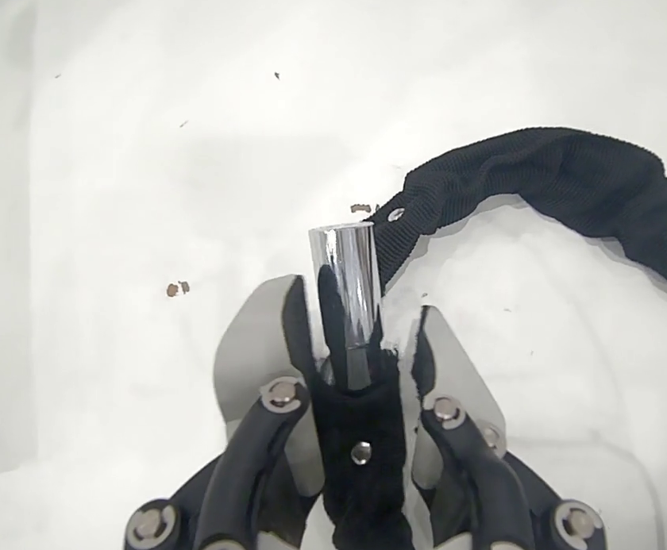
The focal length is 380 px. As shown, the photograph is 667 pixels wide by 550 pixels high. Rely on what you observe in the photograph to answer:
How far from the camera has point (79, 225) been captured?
0.557 feet

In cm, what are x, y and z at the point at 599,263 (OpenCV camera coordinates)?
(10.0, -0.5, 13.4)

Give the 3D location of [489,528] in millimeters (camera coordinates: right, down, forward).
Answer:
(27, 44, 58)

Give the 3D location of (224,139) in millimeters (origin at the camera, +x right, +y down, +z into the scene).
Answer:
(-46, -58, 173)

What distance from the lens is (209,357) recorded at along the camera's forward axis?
0.471ft

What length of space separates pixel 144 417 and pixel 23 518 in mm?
59

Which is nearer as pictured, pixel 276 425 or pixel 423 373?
pixel 276 425

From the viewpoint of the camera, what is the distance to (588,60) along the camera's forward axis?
6.39 inches

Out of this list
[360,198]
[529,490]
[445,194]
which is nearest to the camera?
[529,490]

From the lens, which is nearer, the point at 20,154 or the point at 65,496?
the point at 65,496

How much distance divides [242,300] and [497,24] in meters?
0.167

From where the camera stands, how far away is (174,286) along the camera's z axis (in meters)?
0.155

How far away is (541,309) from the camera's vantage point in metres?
0.132

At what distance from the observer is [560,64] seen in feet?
0.536

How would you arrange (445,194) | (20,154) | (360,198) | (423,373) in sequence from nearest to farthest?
1. (423,373)
2. (445,194)
3. (360,198)
4. (20,154)

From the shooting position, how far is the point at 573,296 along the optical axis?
131 millimetres

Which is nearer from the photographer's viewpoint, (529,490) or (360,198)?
(529,490)

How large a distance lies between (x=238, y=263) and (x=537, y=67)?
153 mm

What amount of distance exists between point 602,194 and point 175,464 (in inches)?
6.92

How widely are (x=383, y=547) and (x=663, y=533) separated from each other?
95 mm

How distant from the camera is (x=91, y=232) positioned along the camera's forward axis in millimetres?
168

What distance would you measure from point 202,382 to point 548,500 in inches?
4.62

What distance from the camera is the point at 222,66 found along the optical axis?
7.32 inches
